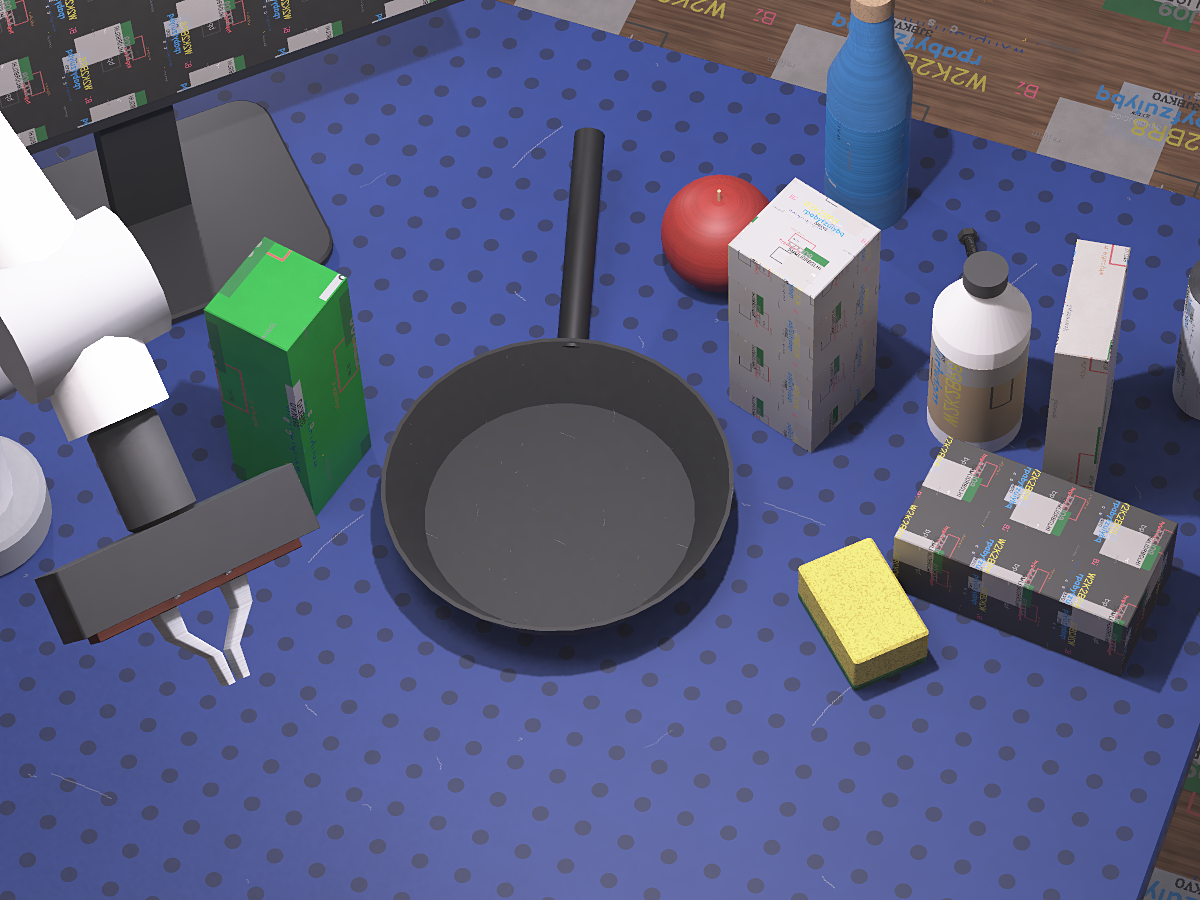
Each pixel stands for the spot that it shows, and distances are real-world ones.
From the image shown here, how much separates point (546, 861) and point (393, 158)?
0.597 metres

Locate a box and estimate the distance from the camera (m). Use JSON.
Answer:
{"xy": [289, 370], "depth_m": 2.542}

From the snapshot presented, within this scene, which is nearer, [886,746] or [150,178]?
[886,746]

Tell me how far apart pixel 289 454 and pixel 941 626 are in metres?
0.455

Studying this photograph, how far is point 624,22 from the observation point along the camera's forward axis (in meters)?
3.764

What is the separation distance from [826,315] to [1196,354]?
263mm

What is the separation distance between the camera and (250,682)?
102.90 inches

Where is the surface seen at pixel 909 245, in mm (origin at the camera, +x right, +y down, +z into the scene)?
(223, -147, 2802)

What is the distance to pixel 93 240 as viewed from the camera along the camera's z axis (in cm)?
216.0

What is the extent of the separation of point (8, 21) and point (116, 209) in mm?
244

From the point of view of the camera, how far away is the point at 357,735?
258.8 cm

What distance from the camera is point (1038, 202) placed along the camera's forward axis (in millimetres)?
2821

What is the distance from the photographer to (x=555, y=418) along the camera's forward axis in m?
2.722

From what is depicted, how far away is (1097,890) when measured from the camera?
8.216 ft

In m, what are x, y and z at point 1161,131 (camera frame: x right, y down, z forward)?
(0.528, -0.300, 3.666)

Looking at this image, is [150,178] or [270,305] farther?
[150,178]

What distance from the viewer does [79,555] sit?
267.6 cm

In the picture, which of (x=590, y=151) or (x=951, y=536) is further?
(x=590, y=151)
